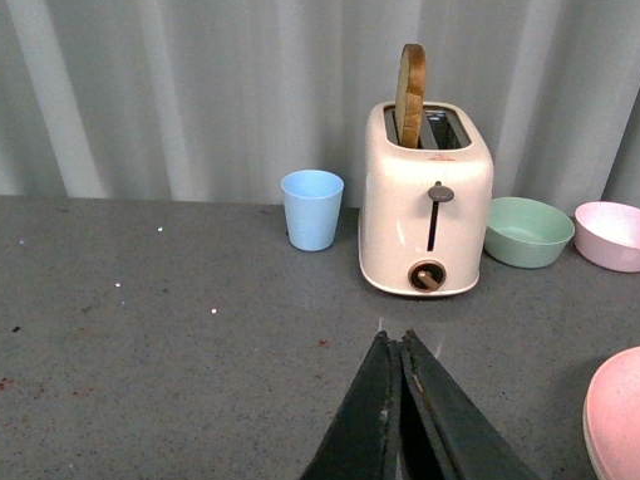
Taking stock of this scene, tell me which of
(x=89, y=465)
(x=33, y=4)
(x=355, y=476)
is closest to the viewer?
(x=355, y=476)

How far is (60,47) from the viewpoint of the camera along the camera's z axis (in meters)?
0.641

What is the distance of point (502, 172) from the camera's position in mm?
701

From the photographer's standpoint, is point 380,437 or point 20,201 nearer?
point 380,437

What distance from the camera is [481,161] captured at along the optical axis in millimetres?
479

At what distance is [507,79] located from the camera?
62.3 cm

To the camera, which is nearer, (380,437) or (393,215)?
(380,437)

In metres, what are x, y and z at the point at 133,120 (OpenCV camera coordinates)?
(-0.265, -0.171, 0.728)

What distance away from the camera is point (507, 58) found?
0.613 m

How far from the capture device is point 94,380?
1.508ft

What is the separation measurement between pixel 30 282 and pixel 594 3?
0.740 meters

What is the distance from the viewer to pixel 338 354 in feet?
1.597

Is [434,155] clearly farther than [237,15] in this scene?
No

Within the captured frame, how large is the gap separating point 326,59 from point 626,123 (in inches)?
16.08

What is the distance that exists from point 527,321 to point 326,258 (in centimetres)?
24.7

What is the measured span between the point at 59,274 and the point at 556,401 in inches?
21.77

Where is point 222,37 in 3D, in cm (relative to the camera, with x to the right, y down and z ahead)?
(-12.4, -26.0, 65.0)

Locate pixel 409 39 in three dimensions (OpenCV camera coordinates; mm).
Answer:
(111, -246, 611)

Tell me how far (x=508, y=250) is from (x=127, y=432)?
1.503 feet

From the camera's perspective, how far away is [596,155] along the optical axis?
25.94 inches

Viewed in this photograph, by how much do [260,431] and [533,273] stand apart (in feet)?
1.269

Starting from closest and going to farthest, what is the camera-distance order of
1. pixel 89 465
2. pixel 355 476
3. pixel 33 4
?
pixel 355 476
pixel 89 465
pixel 33 4

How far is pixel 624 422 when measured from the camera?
0.404 metres
